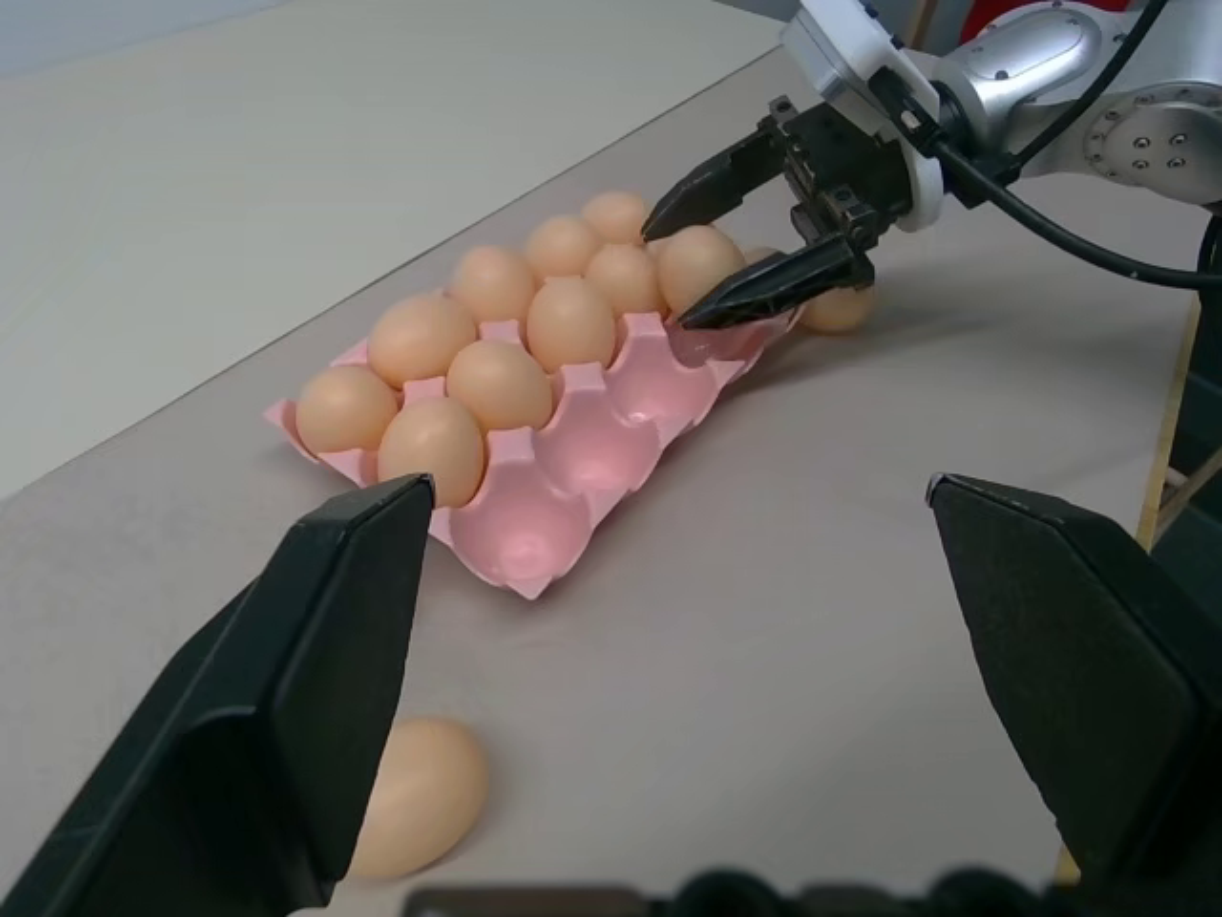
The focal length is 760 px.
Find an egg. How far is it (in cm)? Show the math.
Location: (701, 264)
Edges: (659, 284), (725, 235)
Span in pixels = √((725 − 659)² + (284 − 235)²) = 82 px
Physical span ≈ 3.7 cm
Depth = focal length × physical span ÷ span in pixels = 760 × 3.7 ÷ 82 = 34.3 cm
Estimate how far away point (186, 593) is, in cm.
25.3
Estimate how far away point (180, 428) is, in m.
0.305
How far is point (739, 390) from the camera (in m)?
0.343
